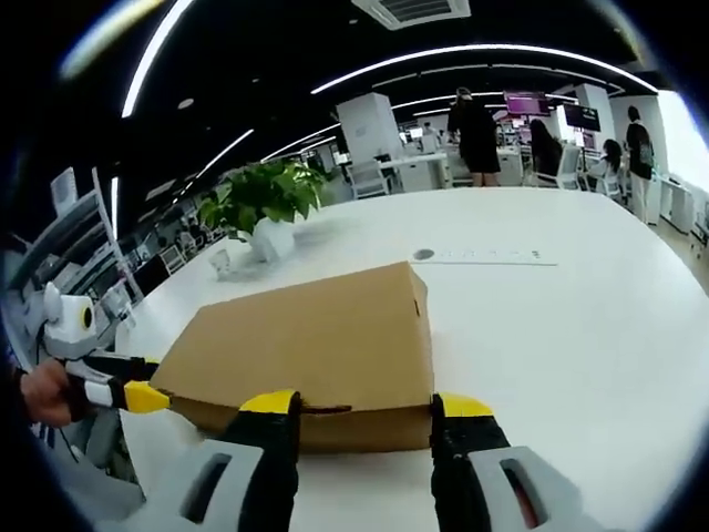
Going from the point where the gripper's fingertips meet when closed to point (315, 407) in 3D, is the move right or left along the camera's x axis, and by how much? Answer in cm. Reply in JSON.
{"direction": "left", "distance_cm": 3.8}

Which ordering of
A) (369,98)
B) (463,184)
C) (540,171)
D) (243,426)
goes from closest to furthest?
(243,426), (540,171), (463,184), (369,98)

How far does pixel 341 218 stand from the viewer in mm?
842

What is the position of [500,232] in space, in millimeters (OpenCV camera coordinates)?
(287, -113, 431)

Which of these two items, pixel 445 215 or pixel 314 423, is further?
pixel 445 215

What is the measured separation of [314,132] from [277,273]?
236.84 inches

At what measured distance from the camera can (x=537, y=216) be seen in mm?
453

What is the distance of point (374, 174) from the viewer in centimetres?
297.4

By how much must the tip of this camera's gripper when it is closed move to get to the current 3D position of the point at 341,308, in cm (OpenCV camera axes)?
(-3.0, -3.7, 5.6)

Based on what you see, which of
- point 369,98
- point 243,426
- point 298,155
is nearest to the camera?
point 243,426

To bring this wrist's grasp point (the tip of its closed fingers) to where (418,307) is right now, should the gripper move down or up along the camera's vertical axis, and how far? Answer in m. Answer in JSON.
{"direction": "up", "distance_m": 0.039}

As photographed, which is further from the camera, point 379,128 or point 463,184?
point 379,128

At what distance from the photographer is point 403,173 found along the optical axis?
9.215 ft

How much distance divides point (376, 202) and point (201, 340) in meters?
0.884

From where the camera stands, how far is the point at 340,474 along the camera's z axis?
147 millimetres

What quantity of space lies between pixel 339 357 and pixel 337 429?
48 mm

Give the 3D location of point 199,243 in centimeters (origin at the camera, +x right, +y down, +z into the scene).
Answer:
(-387.1, -98.9, 444.3)

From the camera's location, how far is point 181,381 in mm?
154

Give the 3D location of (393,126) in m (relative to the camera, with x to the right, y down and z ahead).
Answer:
(0.687, -3.814, 4.680)

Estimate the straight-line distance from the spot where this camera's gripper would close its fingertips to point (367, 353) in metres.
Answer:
0.020

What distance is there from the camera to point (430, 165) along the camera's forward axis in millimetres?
2726

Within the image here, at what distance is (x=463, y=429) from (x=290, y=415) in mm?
70

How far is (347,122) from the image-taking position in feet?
15.078

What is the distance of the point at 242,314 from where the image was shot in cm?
22.0

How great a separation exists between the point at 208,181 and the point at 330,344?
6848 millimetres

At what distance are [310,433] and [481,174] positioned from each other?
2.837 m
